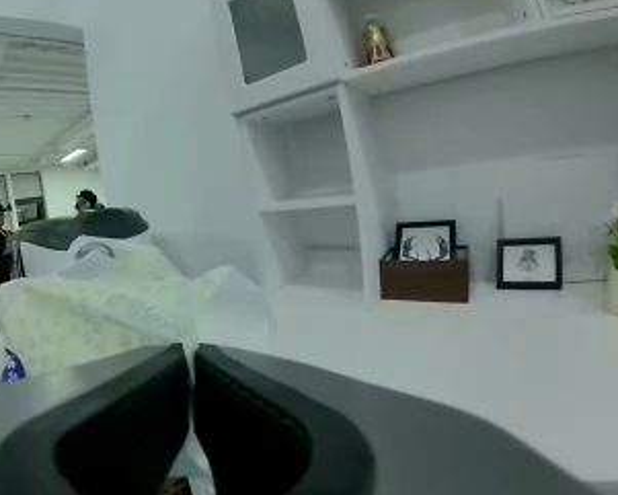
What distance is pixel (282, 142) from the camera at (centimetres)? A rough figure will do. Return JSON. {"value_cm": 91}
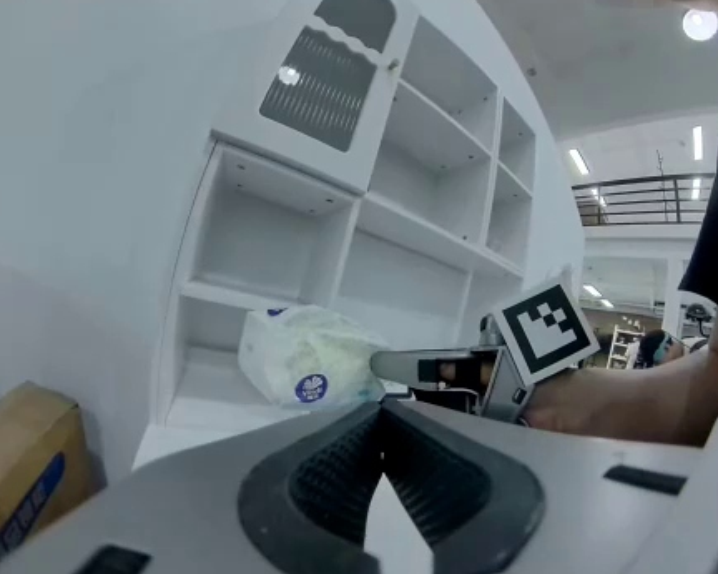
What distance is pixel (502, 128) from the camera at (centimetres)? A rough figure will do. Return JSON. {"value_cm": 83}
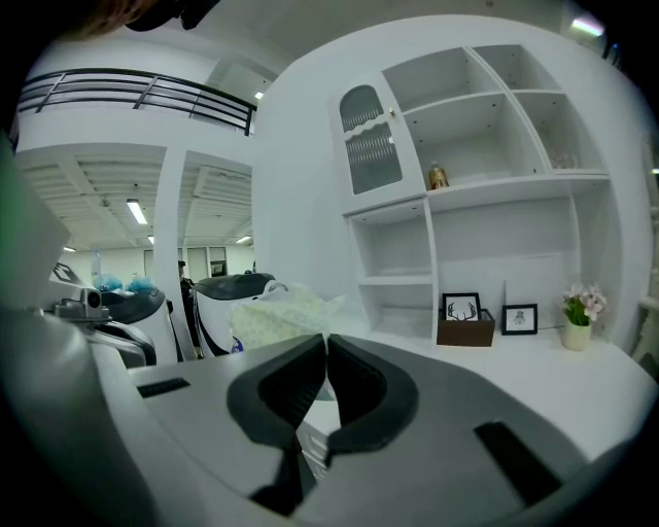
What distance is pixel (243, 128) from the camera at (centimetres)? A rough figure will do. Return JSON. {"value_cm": 171}
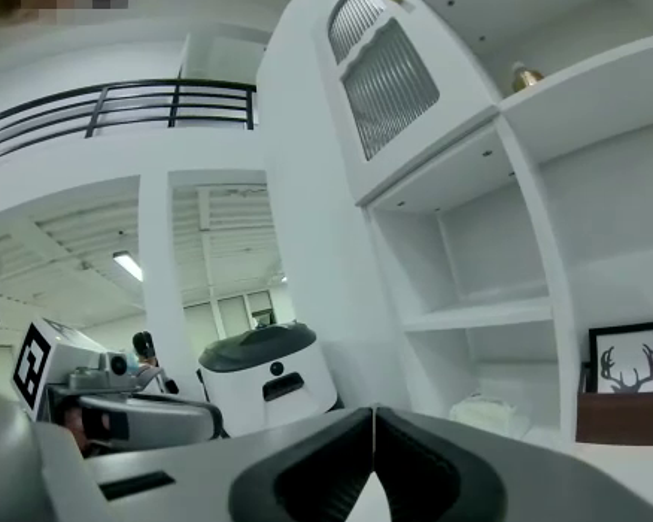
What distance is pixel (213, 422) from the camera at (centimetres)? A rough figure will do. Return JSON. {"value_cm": 13}
